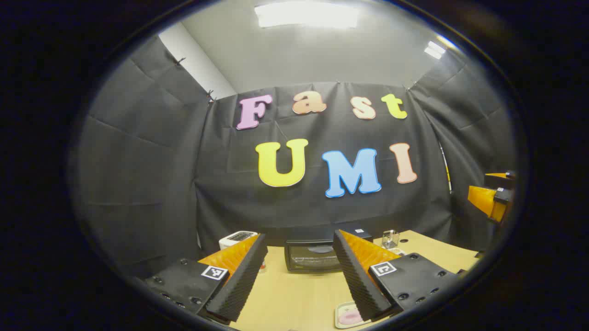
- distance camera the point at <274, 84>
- 2.597 meters.
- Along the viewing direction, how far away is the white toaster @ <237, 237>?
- 0.635 meters.
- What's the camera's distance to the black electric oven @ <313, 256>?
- 0.500 meters.
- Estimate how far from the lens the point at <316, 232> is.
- 0.614 meters.
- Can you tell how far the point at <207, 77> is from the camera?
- 1.650 meters.
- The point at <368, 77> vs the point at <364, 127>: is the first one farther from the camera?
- Yep.
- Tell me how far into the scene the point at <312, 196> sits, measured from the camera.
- 0.883 meters.
